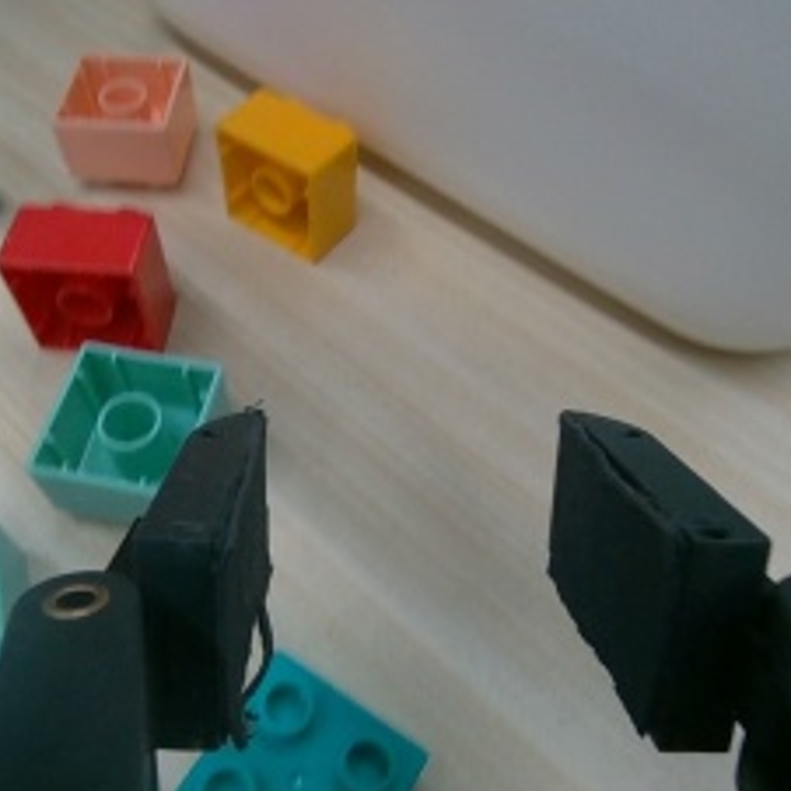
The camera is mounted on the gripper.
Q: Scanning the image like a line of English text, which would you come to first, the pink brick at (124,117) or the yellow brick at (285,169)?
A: The pink brick
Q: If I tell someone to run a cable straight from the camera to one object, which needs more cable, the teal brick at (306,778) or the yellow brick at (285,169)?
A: The yellow brick
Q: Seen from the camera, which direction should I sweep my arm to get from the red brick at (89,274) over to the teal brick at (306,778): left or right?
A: Right
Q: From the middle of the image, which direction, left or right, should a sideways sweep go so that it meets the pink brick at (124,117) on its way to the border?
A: Left
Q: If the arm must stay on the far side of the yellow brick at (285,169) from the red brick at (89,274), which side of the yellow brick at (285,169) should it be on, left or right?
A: Right
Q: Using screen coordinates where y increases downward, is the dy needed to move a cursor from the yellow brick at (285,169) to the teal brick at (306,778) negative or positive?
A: Positive
